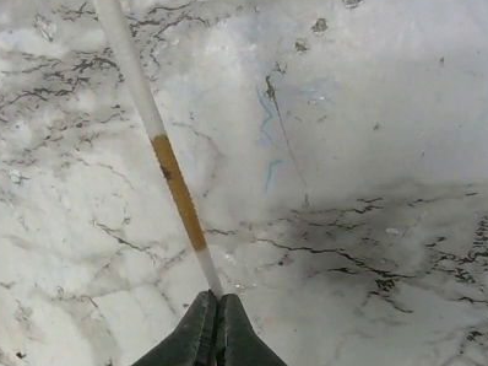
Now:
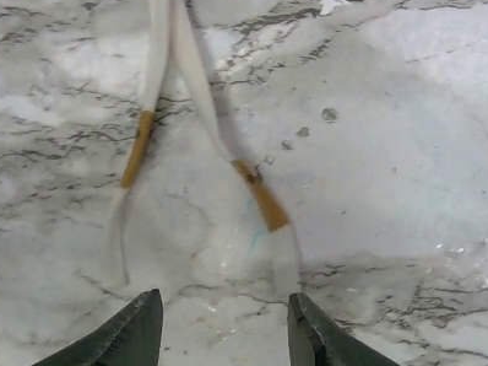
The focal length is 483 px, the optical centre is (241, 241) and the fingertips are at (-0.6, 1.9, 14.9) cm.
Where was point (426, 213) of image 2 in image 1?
out of view
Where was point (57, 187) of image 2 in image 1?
[67, 126]
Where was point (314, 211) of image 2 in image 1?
[339, 129]
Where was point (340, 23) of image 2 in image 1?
out of view
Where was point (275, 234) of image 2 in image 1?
[293, 162]
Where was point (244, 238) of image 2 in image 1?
[259, 170]
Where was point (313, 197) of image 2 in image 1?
[336, 110]
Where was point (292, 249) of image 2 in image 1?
[315, 181]
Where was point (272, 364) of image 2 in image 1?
[300, 325]
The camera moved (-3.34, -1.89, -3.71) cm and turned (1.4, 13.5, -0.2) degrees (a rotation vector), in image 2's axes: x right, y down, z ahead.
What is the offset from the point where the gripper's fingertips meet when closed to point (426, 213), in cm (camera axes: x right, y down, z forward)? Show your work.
Same point in image 1: out of view, so can't triangulate
Depth by eye ≈ 17.7 cm
Right of the camera = (x - centre x) × depth / focal length = (426 - 241) × 17.7 / 483 = 6.8 cm
Down from the camera = (y - centre y) × depth / focal length = (213 - 241) × 17.7 / 483 = -1.0 cm
Offset = (right, down, depth) - fingertips = (6.8, -1.0, 17.7) - (-0.6, 1.9, 14.9) = (7.4, -2.9, 2.8) cm
Would the fingertips close on that exact spot? no
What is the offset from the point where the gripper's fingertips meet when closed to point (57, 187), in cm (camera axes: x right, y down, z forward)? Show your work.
Same point in image 1: (67, 126)
Lens distortion: small
Without the rotation = (67, 126) rotated by (-1.4, -13.5, 0.2) degrees = (-74, 124)
Shift in x = -74 - 57 = -131 px
Pixels from centre = -74 - 241 = -315 px
Depth = (focal length × move right - pixels from centre × move ahead) / shift = (483 × (-3.34) - (-315) × (-3.71)) / (-131) = (-1613.22 - 1168.65) / (-131) = -2781.87 / (-131) = 21.2 cm
Right of the camera = (x - centre x) × depth / focal length = (57 - 241) × 21.2 / 483 = -8.1 cm
Down from the camera = (y - centre y) × depth / focal length = (187 - 241) × 21.2 / 483 = -2.4 cm
Offset = (right, down, depth) - fingertips = (-8.1, -2.4, 21.2) - (-0.6, 1.9, 14.9) = (-7.5, -4.3, 6.3) cm
Would the fingertips close on that exact spot? no
